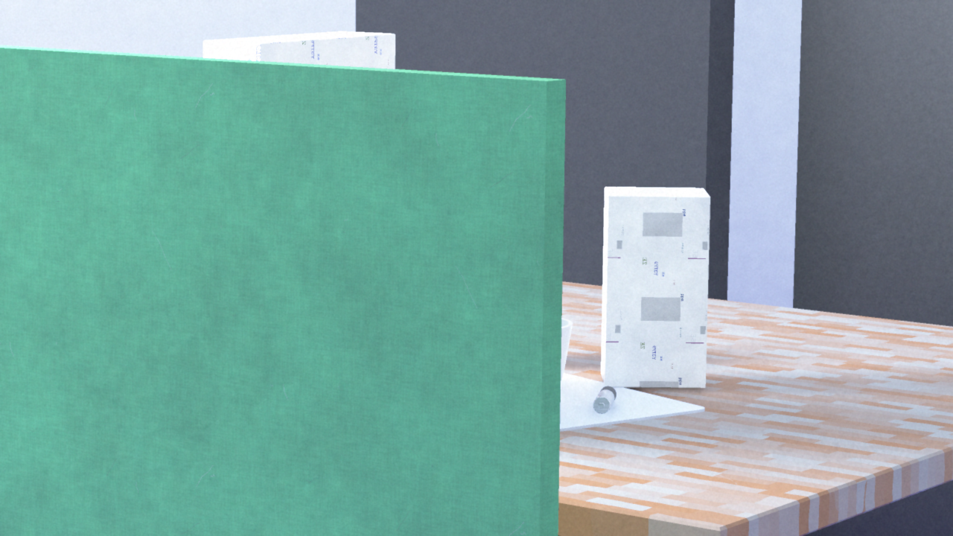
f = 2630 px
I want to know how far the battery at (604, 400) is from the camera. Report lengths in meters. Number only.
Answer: 2.16
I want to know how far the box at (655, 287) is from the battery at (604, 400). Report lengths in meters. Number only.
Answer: 0.15
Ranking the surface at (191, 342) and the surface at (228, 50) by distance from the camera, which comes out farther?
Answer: surface at (228, 50)
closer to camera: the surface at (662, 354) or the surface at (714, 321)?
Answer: surface at (662, 354)
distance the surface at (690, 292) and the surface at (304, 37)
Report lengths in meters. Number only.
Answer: 0.41
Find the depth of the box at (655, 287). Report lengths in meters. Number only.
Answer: 2.27
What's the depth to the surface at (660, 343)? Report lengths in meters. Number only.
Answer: 2.28
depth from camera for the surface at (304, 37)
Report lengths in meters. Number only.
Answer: 2.12
